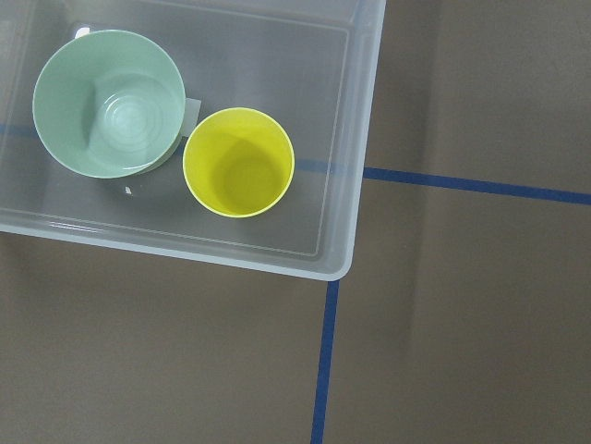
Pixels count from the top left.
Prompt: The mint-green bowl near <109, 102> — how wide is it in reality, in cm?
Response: 11.8 cm

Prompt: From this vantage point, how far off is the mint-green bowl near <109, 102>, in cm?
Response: 37.8 cm

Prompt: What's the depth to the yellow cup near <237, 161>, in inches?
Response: 14.4 in

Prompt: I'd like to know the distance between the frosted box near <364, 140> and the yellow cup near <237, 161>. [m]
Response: 0.128 m

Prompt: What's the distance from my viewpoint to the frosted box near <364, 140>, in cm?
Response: 28.0 cm

